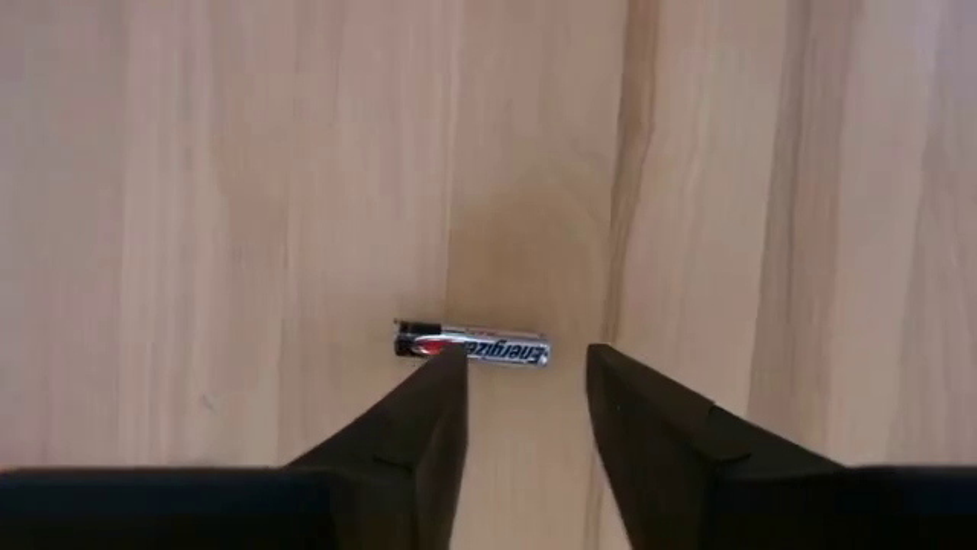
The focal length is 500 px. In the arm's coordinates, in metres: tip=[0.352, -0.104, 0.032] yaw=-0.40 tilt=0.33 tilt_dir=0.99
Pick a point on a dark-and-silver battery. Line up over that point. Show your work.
Dark-and-silver battery: at (496, 346)
Spot straight below the gripper: (522, 345)
Error right in the image ≈ -0.008 m
Error up in the image ≈ 0.000 m
Image right, in the arm's axes = (cos(yaw), sin(yaw)) = (cos(-0.40), sin(-0.40)) = (0.921, -0.389)
Image up, in the arm's axes = (-sin(yaw), cos(yaw)) = (0.389, 0.921)
Move = error right · image right + error up · image up = -0.008 · (0.921, -0.389) + 0.000 · (0.389, 0.921) = (-0.007, 0.003) m
Goal = tip + move = (0.352, -0.104) + (-0.007, 0.003) = (0.345, -0.101) m
Length of the move = √((-0.007)² + 0.003²) = 0.008 m
Lined up before the move (within 0.02 m)? 0.008 < 0.02, so yes
